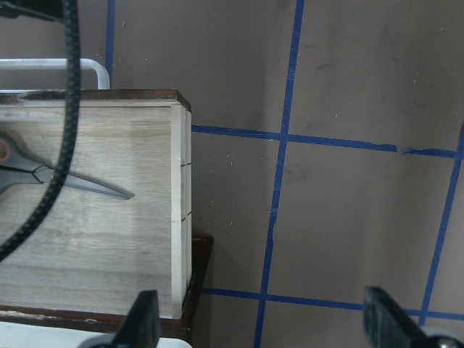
| fingertip aim correction toward the white bar handle @ (47, 63) (millimeters) | 190 to the left; 147 up |
| forward fingertip travel left to the white bar handle @ (47, 63) (millimeters) | 172 |
